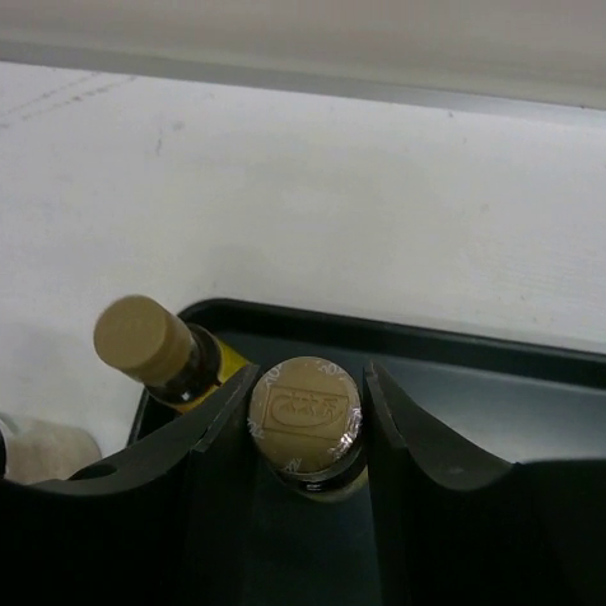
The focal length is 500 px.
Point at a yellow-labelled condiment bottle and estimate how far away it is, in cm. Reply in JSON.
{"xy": [181, 363], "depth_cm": 19.4}
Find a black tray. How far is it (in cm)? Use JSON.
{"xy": [528, 401], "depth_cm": 30.3}
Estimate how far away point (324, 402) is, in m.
0.113
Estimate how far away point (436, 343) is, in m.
0.301
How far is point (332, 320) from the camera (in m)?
0.308
